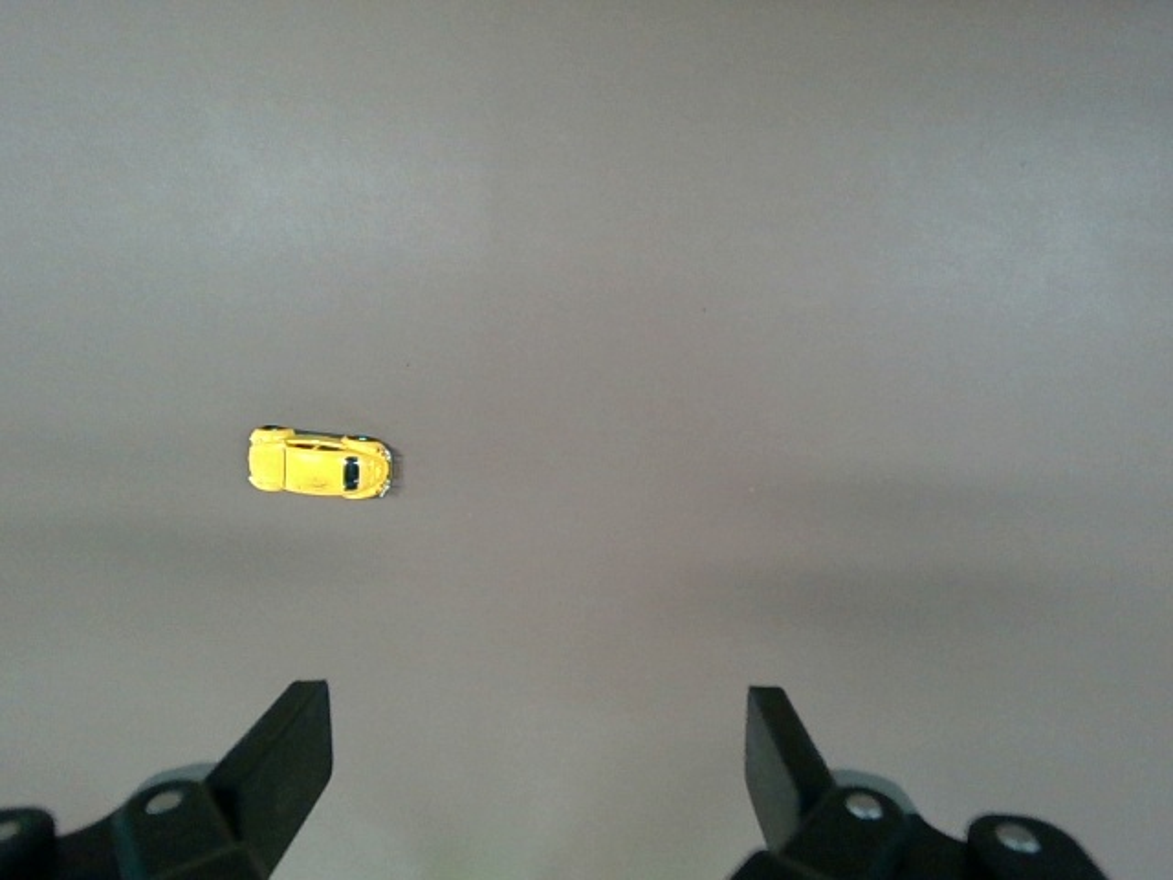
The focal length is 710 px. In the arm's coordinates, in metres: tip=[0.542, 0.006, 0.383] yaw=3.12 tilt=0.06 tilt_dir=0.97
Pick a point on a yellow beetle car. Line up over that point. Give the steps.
Yellow beetle car: pixel (312, 462)
Where the gripper would land: (587, 439)
Offset right in the image: about -0.199 m
Offset up in the image: about -0.012 m
Image right, in the arm's axes = (cos(yaw), sin(yaw)) = (cos(3.12), sin(3.12)) = (-1.000, 0.022)
Image up, in the arm's axes = (-sin(yaw), cos(yaw)) = (-0.022, -1.000)
Move = offset right * image right + offset up * image up = -0.199 * (-1.000, 0.022) + (-0.012) * (-0.022, -1.000) = (0.199, 0.008) m
Target = tip + move = (0.542, 0.006) + (0.199, 0.008) = (0.741, 0.014) m
Distance to move = sqrt(0.199^2 + 0.008^2) = 0.199 m
Lined up before moving (within 0.02 m)? 0.199 >= 0.02, so no
